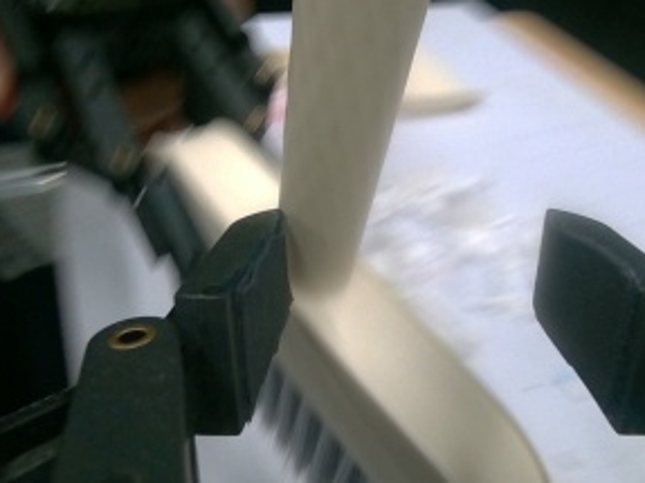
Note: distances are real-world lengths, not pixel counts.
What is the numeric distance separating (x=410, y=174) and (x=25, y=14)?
10.78 inches

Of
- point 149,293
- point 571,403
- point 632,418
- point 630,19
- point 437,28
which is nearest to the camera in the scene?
point 632,418

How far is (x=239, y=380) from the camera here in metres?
0.071

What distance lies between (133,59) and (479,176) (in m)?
0.283

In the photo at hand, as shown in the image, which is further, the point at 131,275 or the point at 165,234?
the point at 131,275

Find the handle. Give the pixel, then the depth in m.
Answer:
[349,106], 0.081 m

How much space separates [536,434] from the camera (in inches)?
9.42

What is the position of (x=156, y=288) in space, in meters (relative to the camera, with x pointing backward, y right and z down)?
(-0.287, -0.093, 0.026)

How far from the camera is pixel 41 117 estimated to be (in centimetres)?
15.1

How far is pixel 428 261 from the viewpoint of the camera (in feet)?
1.035

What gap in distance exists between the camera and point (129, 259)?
0.986 ft

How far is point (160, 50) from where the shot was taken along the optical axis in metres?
0.183

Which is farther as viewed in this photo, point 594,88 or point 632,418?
point 594,88

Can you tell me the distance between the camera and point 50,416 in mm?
66

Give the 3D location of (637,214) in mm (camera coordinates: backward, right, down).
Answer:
(-371, 256, -22)

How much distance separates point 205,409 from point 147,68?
15.3cm

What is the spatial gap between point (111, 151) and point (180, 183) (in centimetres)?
2.1

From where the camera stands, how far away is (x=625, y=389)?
0.231ft
